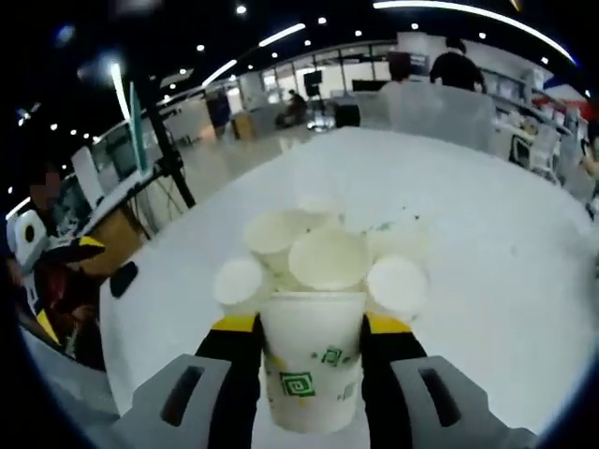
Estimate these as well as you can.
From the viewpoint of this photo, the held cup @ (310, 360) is 86 mm away.
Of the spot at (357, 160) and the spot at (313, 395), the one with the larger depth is the spot at (357, 160).
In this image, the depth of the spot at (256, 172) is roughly 590 mm.
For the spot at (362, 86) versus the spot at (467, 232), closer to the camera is the spot at (467, 232).
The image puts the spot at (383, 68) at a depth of 3651 mm.
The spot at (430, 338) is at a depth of 158 mm.
